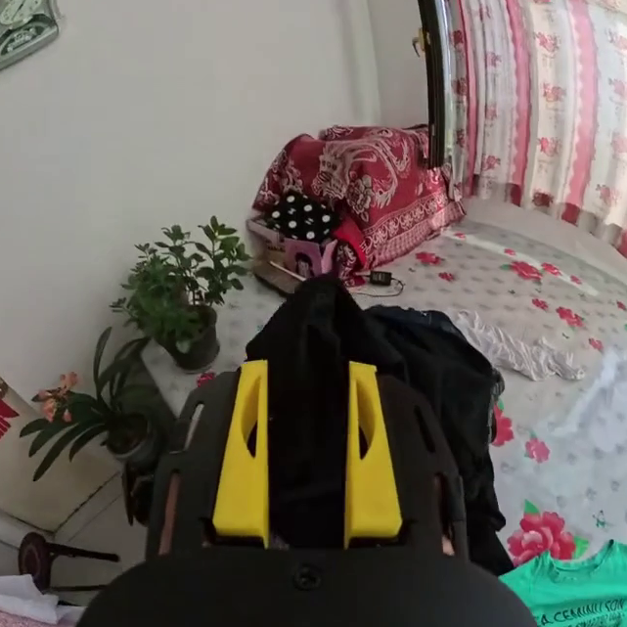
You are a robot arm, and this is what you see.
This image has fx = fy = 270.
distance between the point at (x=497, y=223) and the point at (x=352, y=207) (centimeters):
116.4
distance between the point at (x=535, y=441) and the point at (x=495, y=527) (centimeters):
31.8
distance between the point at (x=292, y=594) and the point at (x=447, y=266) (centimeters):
148.5
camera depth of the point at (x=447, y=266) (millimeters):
1316
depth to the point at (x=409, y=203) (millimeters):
1411
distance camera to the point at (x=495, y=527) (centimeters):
36.4
